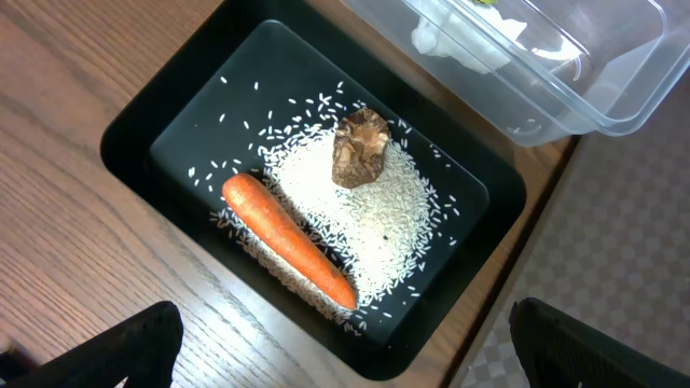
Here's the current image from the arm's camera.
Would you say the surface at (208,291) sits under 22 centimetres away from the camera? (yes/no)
No.
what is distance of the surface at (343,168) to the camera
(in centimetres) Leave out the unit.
26.7
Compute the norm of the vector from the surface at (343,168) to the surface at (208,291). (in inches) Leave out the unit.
5.7
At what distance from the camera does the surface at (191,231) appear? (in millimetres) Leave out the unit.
261
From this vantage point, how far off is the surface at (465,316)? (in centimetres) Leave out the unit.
28.5
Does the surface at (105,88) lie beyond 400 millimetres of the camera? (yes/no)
No.
